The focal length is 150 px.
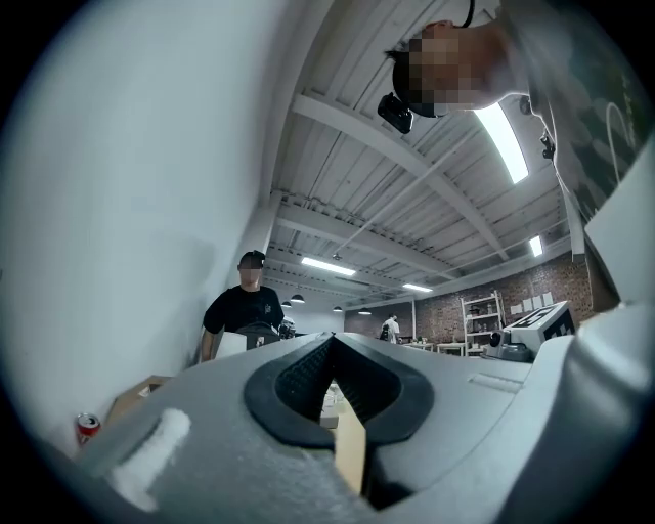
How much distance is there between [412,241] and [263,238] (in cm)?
283.5

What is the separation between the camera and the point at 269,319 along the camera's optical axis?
1073 millimetres

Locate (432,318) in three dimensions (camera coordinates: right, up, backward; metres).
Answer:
(3.531, -2.009, -4.517)

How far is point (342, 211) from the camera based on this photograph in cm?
244.5

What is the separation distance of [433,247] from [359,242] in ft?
6.114

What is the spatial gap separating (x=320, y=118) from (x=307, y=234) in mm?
2355

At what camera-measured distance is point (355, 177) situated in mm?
1841

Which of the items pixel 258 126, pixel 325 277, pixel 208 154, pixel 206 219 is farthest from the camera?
pixel 325 277

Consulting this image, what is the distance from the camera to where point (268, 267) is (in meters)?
4.724

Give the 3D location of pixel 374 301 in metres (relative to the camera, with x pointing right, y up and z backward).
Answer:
(1.631, -1.496, -5.357)

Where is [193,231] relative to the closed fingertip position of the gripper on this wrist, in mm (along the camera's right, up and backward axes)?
(-641, 186, -474)

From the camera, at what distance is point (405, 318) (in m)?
4.884

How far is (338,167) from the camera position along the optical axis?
1.728 m

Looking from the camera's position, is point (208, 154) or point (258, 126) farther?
point (258, 126)

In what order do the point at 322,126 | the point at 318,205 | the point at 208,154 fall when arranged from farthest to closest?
1. the point at 318,205
2. the point at 322,126
3. the point at 208,154

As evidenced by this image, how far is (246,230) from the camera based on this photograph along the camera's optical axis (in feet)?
5.386

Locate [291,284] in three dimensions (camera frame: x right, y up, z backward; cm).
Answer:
(-120.3, -76.6, -482.0)

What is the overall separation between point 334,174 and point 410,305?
5049 millimetres

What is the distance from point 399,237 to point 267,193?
2542mm

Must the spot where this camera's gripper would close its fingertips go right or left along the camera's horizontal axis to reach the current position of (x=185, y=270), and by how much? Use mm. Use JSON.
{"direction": "left", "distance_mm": 691}

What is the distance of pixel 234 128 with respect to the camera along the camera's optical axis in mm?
571

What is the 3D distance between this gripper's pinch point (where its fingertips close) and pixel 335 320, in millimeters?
5479

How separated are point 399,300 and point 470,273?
8.441ft

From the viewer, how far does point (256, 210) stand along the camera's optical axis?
1.834m

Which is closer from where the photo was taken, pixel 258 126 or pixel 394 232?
pixel 258 126

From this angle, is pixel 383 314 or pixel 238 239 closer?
pixel 238 239

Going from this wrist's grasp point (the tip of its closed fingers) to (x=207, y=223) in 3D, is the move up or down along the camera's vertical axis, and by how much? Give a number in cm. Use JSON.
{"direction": "up", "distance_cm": 25.1}
